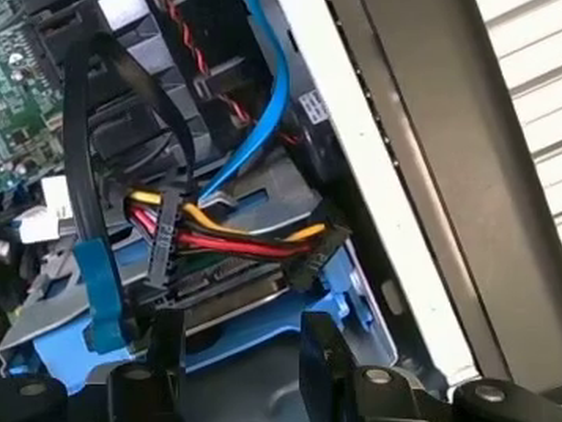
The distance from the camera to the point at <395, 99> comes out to 0.164 m.
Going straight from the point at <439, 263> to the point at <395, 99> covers 0.048 m.
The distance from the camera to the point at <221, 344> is 0.230 m.
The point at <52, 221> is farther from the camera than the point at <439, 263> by 0.074 m.
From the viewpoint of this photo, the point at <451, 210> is 0.174 m away.
